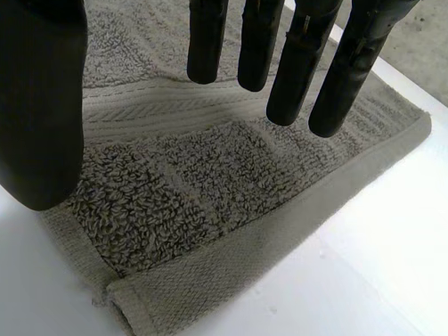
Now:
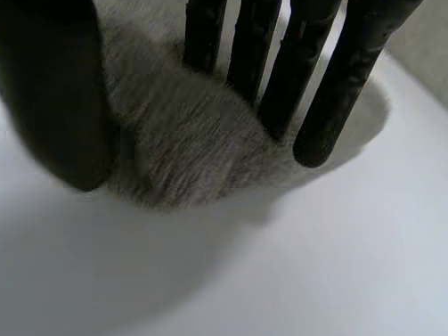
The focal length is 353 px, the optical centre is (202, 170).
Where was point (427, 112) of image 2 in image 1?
[378, 72]
